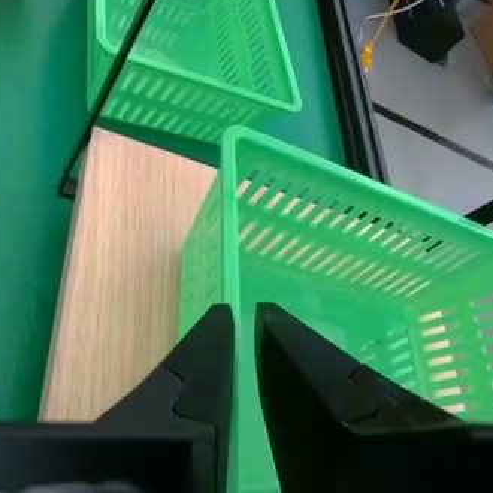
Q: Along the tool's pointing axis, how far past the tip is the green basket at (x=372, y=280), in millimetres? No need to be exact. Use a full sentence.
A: Along the gripper's pointing direction, the green basket at (x=372, y=280) lies ahead of the fingertips by 97 mm.
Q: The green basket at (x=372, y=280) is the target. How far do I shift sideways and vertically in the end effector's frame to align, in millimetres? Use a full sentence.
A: In gripper coordinates, pointing the fingers straight at the green basket at (x=372, y=280) calls for a shift of 68 mm to the right and 35 mm down.
